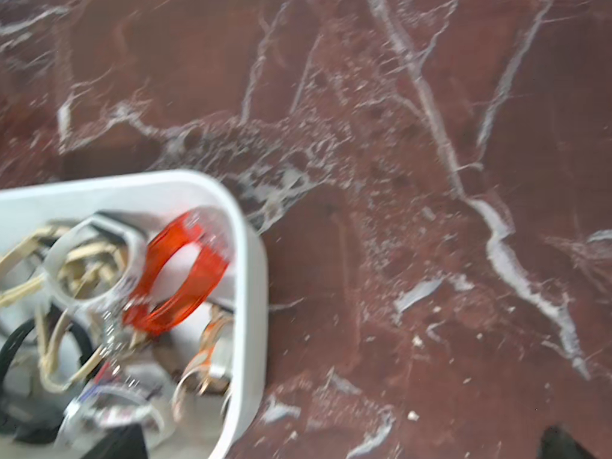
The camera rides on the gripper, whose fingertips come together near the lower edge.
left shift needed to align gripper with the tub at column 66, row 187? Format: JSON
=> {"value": true}
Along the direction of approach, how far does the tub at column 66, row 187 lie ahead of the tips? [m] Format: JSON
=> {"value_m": 0.176}
